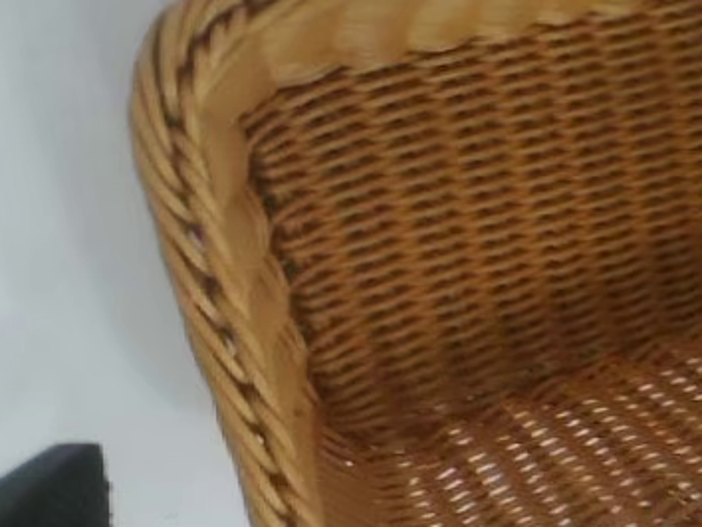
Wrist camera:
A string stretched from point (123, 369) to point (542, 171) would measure 15 cm.
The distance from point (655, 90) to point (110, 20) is 17 cm.
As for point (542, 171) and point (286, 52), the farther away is point (542, 171).
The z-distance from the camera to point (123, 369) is 32 cm.
